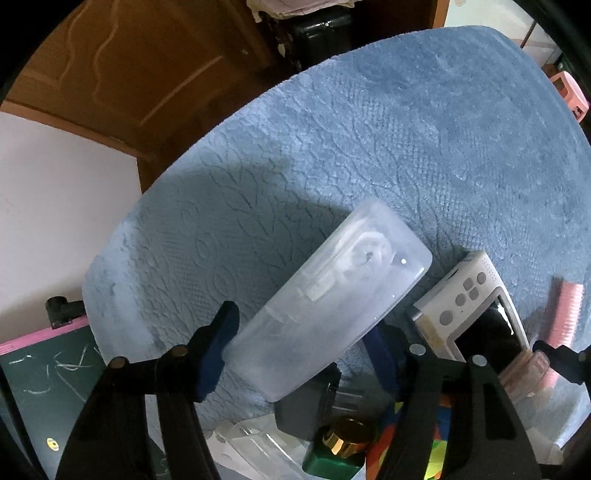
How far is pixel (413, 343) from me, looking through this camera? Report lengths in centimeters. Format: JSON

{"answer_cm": 11.3}

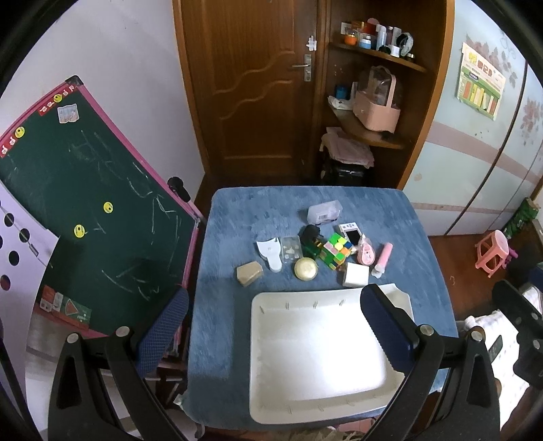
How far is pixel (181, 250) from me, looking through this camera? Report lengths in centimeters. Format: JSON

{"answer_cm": 62.2}

